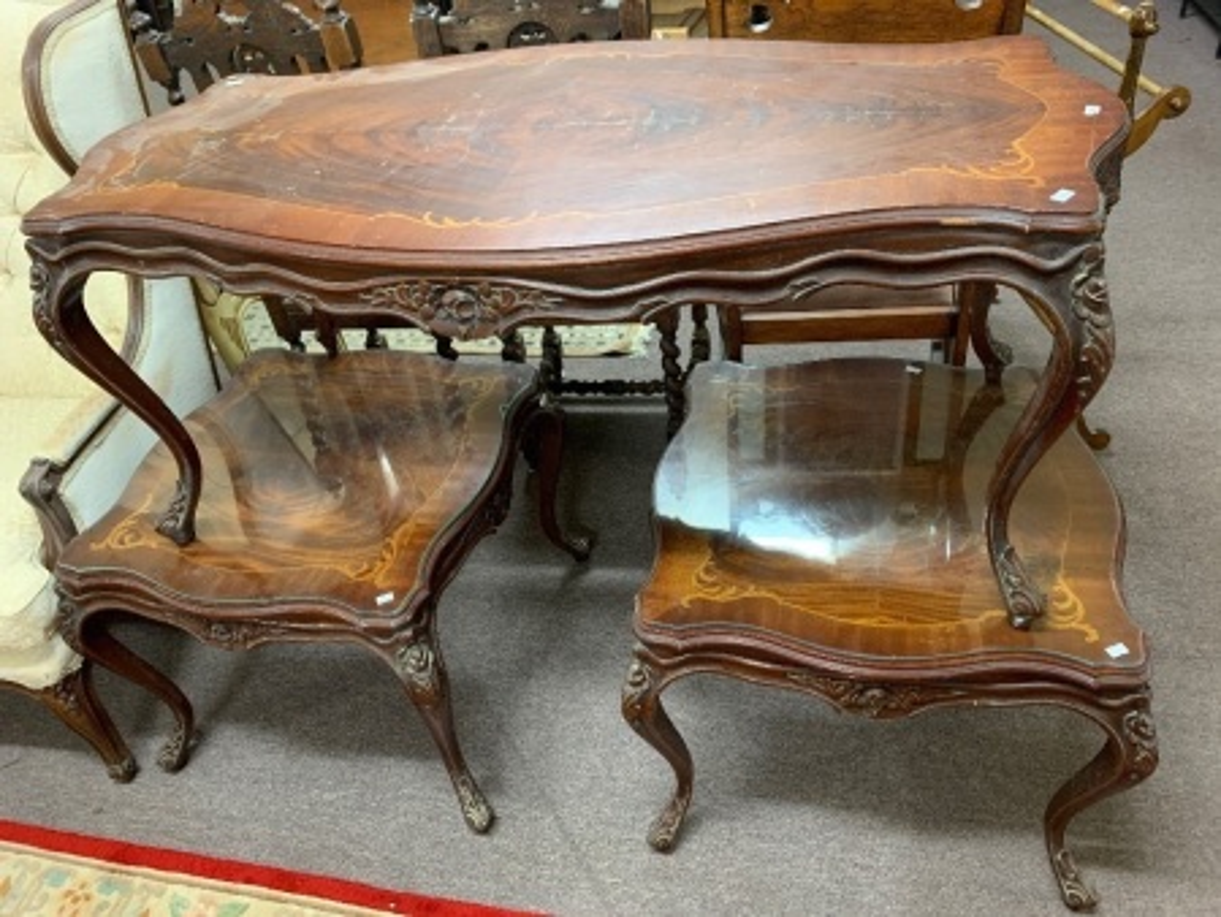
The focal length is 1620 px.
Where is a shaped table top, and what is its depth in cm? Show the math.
Pixel: (611, 150)
Endpoints: (25, 223), (1124, 126)
Size in the image = sqrt((1124 - 25)^2 + (223 - 126)^2) = 1103 px
True size ≈ 109.9 cm
Depth = focal length * true size / size in the image = 1620 * 109.9 / 1103 = 161.4 cm
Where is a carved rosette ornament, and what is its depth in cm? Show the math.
Pixel: (459, 305)
Endpoints: (362, 299), (552, 307)
Size in the image = sqrt((552 - 362)^2 + (307 - 299)^2) = 190 px
True size ≈ 17.9 cm
Depth = focal length * true size / size in the image = 1620 * 17.9 / 190 = 152.6 cm
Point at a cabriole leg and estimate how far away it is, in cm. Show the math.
Pixel: (440, 723)
Endpoints: (411, 641), (484, 831)
Size in the image = sqrt((484 - 411)^2 + (831 - 641)^2) = 204 px
True size ≈ 21.9 cm
Depth = focal length * true size / size in the image = 1620 * 21.9 / 204 = 173.9 cm
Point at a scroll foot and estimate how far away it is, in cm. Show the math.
Pixel: (1018, 590)
Endpoints: (1005, 546), (1029, 628)
Size in the image = sqrt((1029 - 1005)^2 + (628 - 546)^2) = 85 px
True size ≈ 8.3 cm
Depth = focal length * true size / size in the image = 1620 * 8.3 / 85 = 158.2 cm
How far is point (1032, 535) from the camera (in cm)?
167.9
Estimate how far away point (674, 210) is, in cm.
149.0
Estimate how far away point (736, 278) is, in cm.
146.8
